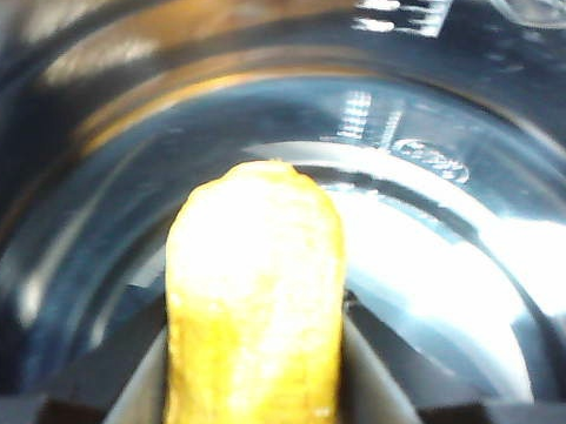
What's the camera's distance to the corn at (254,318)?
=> 9.5cm.
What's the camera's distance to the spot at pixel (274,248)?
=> 9.7cm.
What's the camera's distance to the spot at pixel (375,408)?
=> 8.6cm.
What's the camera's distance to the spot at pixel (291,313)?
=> 9.6cm.
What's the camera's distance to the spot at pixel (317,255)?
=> 10.0cm.
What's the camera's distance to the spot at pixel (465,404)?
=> 6.8cm.
